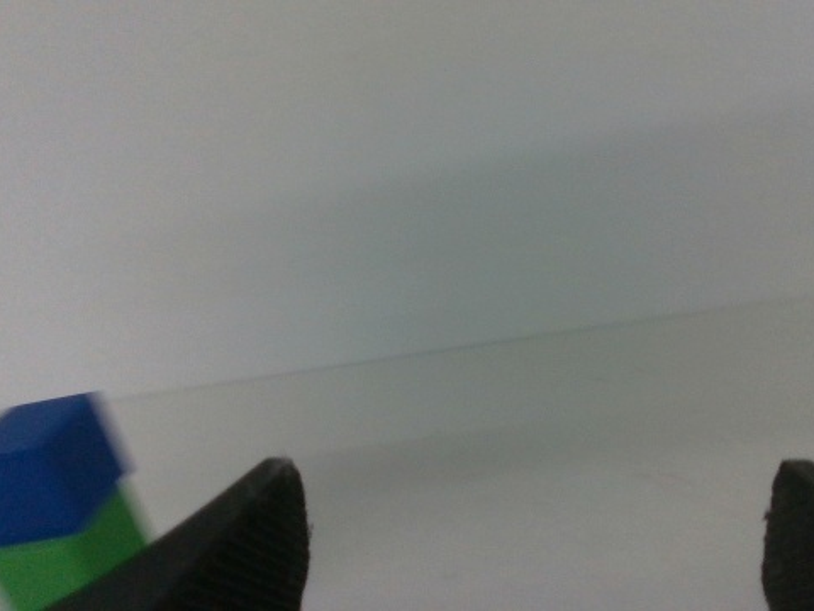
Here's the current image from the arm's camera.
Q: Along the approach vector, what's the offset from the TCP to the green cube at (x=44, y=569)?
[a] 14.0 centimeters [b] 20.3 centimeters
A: [b]
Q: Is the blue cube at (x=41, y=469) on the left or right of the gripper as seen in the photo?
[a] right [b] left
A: [b]
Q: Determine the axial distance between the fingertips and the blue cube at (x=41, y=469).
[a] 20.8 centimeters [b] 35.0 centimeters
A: [a]
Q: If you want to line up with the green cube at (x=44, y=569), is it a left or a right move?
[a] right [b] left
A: [b]
